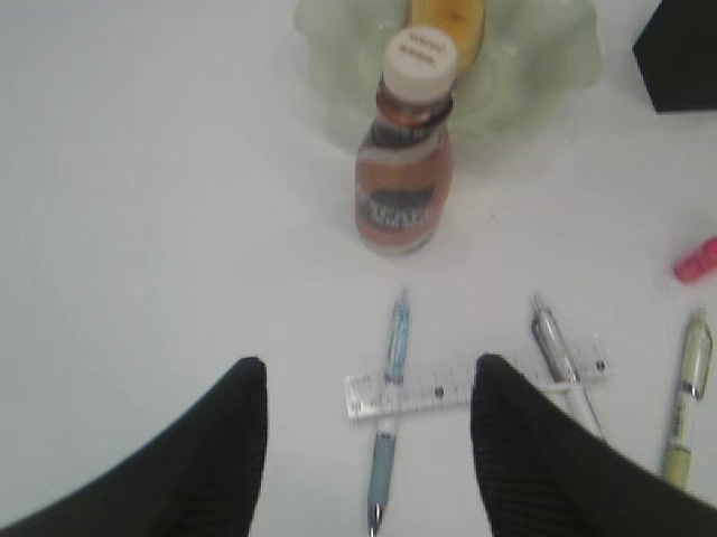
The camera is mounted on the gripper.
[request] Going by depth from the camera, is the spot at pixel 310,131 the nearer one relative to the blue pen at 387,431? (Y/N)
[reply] N.
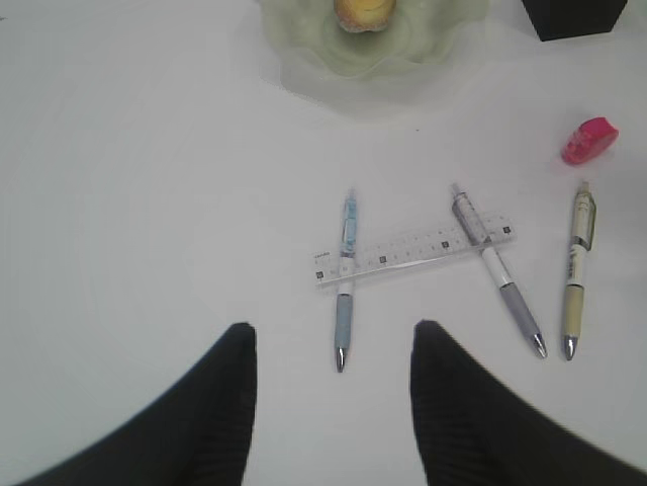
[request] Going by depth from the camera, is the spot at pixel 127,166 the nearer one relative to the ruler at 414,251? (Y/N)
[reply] N.
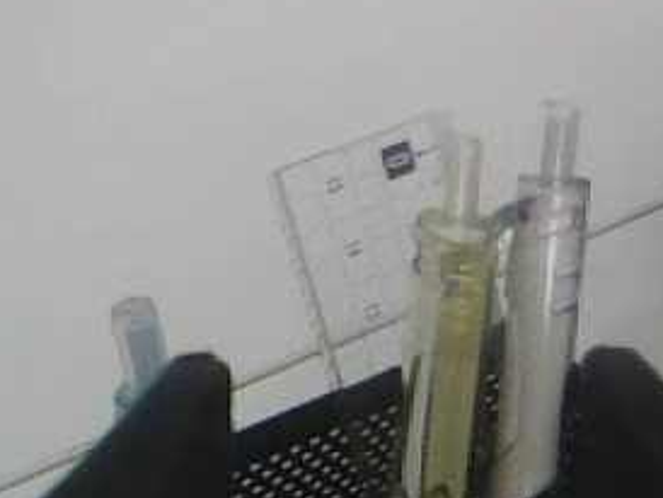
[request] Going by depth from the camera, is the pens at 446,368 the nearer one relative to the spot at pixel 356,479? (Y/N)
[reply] Y.
